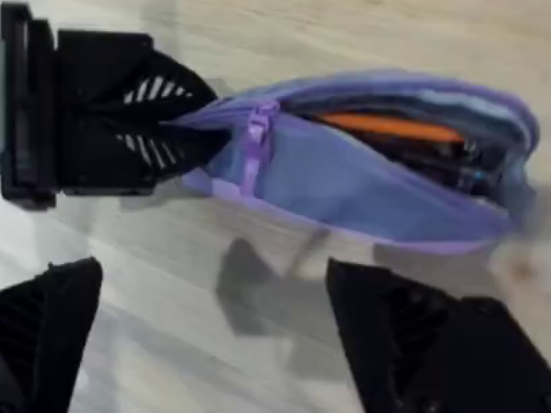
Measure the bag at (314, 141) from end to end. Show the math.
Actual size ≈ 19.8 cm
Edge pixels: (181, 117), (527, 181)
Size in the image = √((527 − 181)² + (181 − 117)²) = 352 px
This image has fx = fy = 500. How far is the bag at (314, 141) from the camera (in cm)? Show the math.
Distance = focal length × actual size ÷ size in the image = 500 × 19.8 ÷ 352 = 28.1 cm
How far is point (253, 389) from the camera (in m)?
0.375
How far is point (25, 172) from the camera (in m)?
0.250
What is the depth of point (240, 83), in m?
0.378
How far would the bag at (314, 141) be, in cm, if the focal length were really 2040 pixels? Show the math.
Distance = focal length × actual size ÷ size in the image = 2040 × 19.8 ÷ 352 = 114.8 cm
